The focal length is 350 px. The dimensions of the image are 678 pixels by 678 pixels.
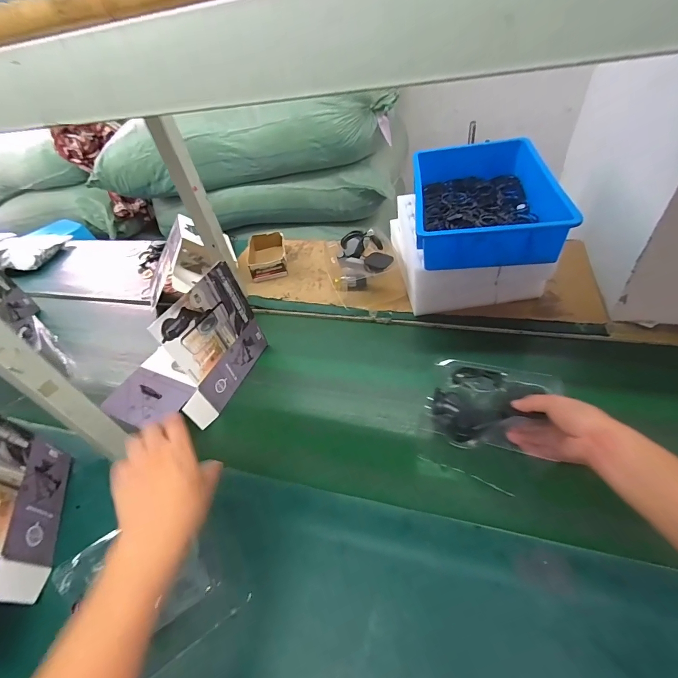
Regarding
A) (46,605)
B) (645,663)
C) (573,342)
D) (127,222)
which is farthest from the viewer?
(127,222)

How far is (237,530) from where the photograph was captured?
1.754 ft

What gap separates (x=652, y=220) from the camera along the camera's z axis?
59.4 centimetres

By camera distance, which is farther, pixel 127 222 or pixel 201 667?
pixel 127 222

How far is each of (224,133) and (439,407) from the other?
5.162ft

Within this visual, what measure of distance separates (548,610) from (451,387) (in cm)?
30.7

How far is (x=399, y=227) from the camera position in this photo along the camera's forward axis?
3.106 feet

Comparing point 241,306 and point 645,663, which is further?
point 241,306

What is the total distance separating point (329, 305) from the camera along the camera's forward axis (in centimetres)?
87.0

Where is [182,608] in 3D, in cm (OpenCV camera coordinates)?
(-20.3, 35.0, 45.5)

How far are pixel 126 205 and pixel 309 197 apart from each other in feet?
4.013

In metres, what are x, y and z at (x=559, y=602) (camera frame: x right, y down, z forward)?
(0.268, 0.321, 0.427)

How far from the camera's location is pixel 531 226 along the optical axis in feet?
2.007

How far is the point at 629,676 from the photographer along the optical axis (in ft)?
1.263

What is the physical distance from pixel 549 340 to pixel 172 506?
0.746 metres

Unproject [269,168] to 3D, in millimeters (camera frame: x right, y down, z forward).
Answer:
(-328, -810, 1667)

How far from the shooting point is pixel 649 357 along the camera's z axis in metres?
0.682

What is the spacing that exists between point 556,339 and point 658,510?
429 millimetres

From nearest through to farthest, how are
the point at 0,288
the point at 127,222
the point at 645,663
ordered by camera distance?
1. the point at 645,663
2. the point at 0,288
3. the point at 127,222

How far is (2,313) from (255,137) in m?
1.152

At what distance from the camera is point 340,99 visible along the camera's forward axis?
1.355m

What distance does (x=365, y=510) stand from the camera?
1.778ft

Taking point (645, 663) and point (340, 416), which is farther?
point (340, 416)
